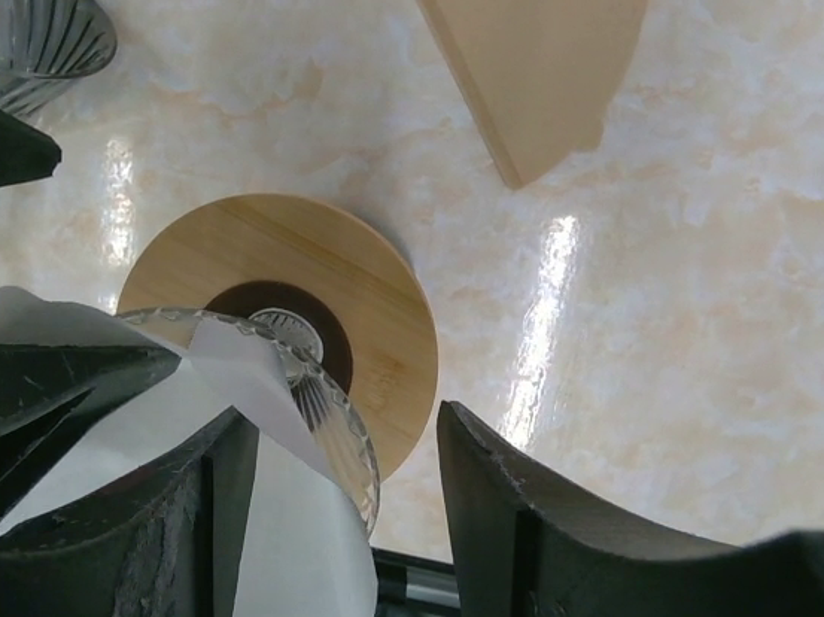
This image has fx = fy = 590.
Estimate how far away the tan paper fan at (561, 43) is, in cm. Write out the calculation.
Physical span ≈ 10.1 cm
Endpoints: (462, 93), (646, 2)
Apparent span = √((646 − 462)² + (93 − 2)²) = 205 px
Depth = focal length × physical span / apparent span = 590 × 10.1 / 205 = 29.1 cm
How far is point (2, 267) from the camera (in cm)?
36.9
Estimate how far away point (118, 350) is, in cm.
14.3
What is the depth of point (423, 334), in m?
0.201
